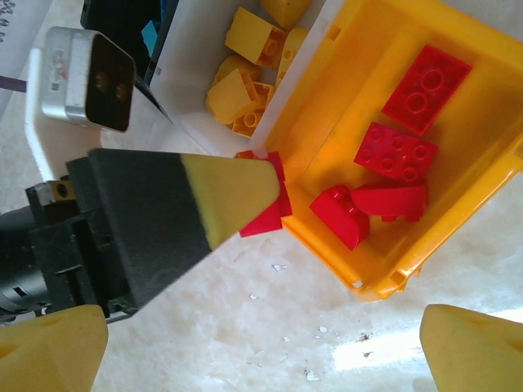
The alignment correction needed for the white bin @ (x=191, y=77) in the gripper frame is 2.4 in left and 1.8 in up.
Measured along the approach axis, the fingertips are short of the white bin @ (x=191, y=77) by 9.2 in.
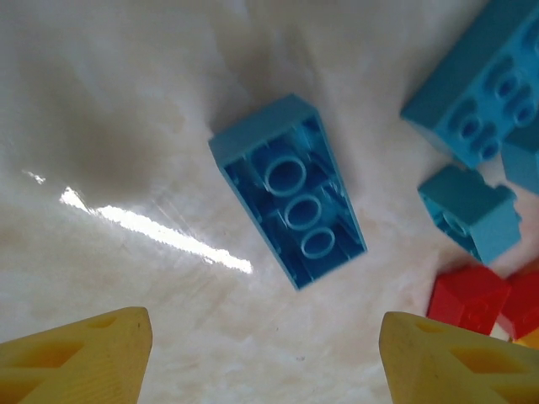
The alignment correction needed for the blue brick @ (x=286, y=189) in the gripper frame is 0.2 in right and 1.2 in up.
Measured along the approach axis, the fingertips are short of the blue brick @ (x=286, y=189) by 1.0 in.
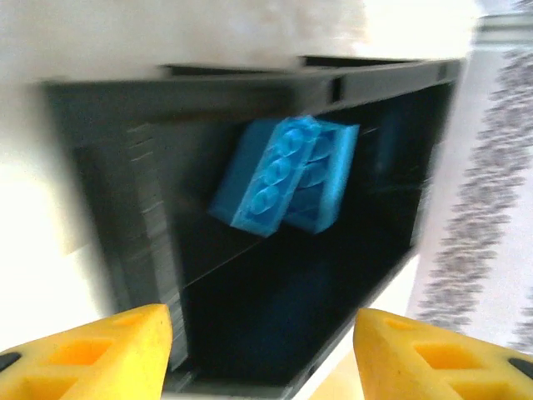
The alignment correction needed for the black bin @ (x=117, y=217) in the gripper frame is 1.7 in left and 1.0 in up.
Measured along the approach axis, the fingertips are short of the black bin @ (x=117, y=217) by 0.6 in.
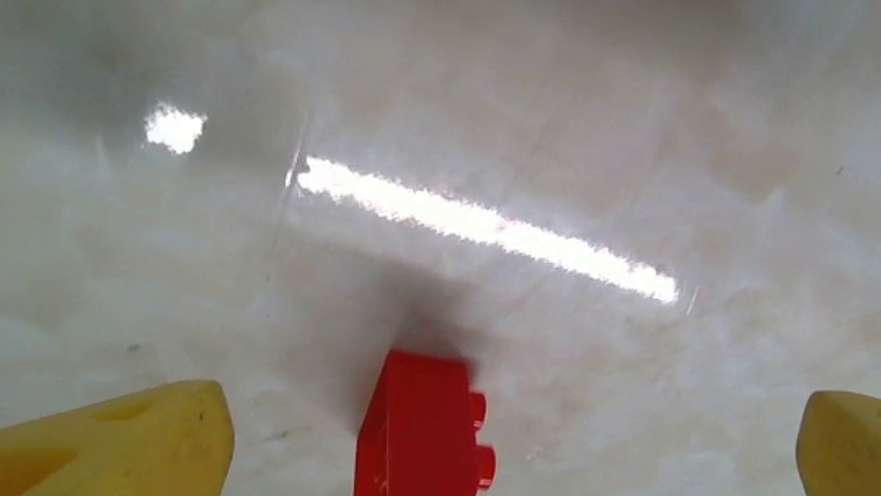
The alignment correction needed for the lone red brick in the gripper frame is 0.7 in left and 1.3 in down.
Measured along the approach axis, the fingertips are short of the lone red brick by 0.8 in.
